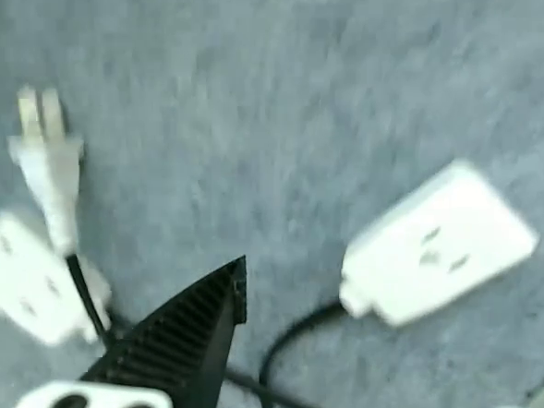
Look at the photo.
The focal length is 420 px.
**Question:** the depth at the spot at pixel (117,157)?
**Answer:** about 5.7 inches

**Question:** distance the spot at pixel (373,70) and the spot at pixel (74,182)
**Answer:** about 4.2 inches

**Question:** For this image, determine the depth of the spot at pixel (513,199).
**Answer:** about 5.1 inches

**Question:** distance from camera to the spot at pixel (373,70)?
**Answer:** about 4.8 inches

